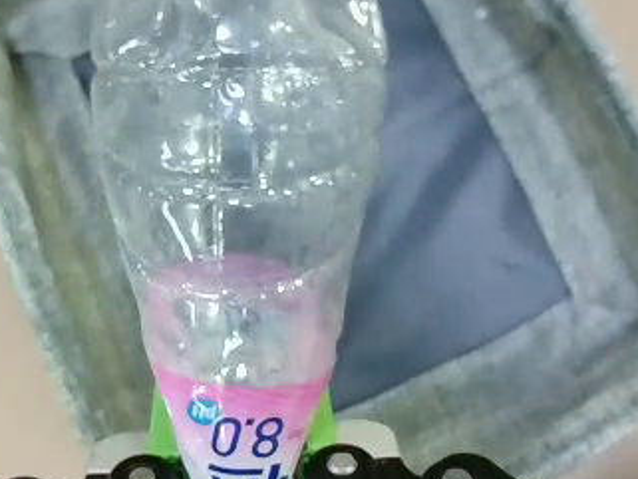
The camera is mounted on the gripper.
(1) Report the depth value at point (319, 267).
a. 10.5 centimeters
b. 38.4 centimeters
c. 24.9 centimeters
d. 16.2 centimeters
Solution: a. 10.5 centimeters
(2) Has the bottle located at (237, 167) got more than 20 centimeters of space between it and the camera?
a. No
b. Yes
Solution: a. No
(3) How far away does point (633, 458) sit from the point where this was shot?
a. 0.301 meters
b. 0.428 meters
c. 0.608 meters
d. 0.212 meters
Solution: a. 0.301 meters
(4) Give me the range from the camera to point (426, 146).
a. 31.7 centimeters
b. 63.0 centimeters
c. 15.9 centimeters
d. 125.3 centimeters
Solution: a. 31.7 centimeters
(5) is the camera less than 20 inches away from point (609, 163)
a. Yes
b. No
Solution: a. Yes
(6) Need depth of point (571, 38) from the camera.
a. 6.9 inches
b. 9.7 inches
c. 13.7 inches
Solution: b. 9.7 inches
